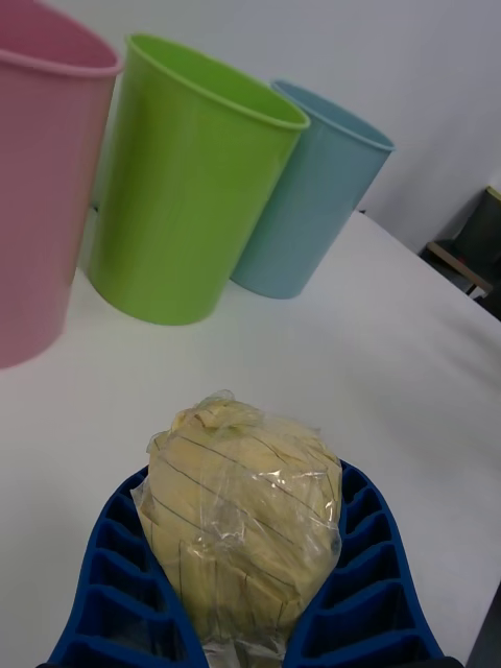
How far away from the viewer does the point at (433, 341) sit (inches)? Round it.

About 26 inches from the camera.

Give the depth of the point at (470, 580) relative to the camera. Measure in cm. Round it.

I'd say 35 centimeters.

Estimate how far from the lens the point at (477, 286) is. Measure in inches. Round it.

Close to 58 inches.

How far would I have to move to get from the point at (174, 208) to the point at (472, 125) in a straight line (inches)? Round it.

roughly 42 inches

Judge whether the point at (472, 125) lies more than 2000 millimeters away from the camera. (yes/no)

no

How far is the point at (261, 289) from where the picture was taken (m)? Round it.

It's 0.54 meters away.

